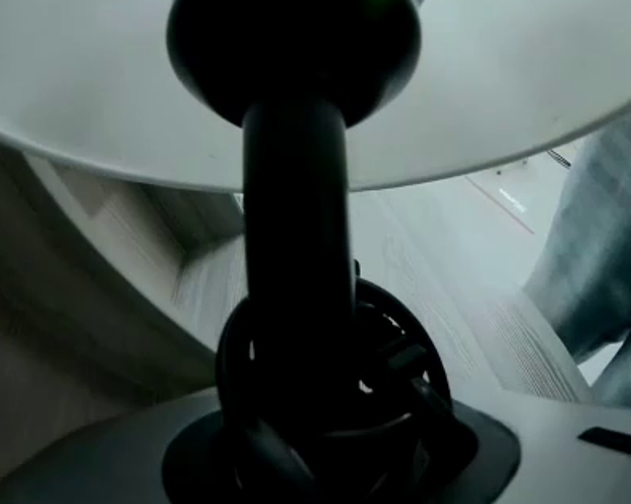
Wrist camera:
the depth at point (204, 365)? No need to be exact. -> roughly 8 inches
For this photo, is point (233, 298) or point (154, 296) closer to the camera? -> point (154, 296)
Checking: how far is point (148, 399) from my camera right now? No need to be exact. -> roughly 9 inches
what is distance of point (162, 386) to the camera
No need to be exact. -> roughly 9 inches
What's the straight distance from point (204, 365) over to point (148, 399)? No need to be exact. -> roughly 4 inches
